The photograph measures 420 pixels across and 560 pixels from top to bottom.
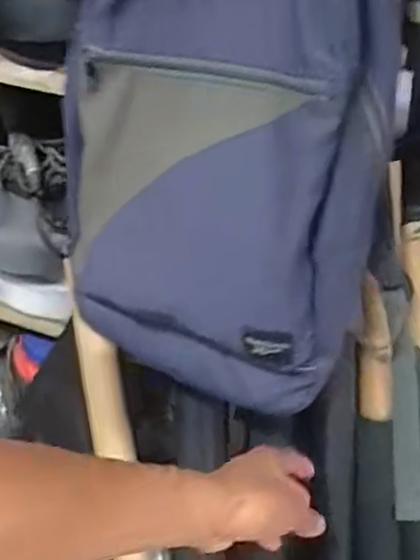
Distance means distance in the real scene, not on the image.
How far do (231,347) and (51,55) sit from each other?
0.34 meters

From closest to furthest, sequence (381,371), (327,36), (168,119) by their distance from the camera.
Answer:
1. (327,36)
2. (168,119)
3. (381,371)

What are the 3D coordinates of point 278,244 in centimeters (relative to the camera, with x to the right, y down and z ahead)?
(5.6, -3.0, 53.2)

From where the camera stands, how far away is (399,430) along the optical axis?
651 mm

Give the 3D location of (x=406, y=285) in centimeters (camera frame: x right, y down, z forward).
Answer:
(18.1, 0.4, 59.7)

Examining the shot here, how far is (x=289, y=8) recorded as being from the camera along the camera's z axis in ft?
1.57

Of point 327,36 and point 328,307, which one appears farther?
point 328,307

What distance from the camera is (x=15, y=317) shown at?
87.8 cm

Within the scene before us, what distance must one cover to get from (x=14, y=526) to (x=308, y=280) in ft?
1.01

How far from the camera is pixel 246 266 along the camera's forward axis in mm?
551

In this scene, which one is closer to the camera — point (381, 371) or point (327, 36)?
point (327, 36)

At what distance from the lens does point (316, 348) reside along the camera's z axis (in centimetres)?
58.9

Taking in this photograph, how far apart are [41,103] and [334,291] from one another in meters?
0.48

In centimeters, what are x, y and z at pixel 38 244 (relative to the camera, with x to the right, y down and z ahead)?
(-21.8, -4.6, 79.7)

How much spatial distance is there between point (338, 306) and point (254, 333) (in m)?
0.08

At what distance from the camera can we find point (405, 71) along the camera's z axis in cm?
67.0

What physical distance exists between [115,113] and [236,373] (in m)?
0.27

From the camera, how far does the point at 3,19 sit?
0.62 m

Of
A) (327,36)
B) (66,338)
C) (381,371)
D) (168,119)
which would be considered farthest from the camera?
(66,338)

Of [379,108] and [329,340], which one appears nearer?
[379,108]

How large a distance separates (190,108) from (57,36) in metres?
0.17

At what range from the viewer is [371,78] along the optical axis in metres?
0.47

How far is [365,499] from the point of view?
709 mm
